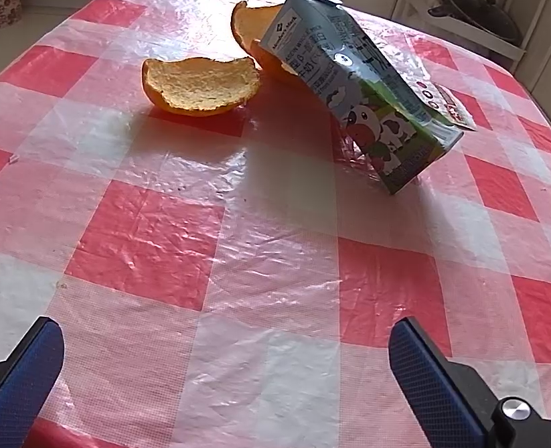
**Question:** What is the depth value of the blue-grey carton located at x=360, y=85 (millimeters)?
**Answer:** 202 millimeters

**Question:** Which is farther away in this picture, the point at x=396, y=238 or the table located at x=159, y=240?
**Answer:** the point at x=396, y=238

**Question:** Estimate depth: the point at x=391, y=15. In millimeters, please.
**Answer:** 1188 millimeters

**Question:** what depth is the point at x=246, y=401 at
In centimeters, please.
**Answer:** 12.8 centimeters

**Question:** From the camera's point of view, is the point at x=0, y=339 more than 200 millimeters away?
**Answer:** no

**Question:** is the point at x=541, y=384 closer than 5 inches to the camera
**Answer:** no

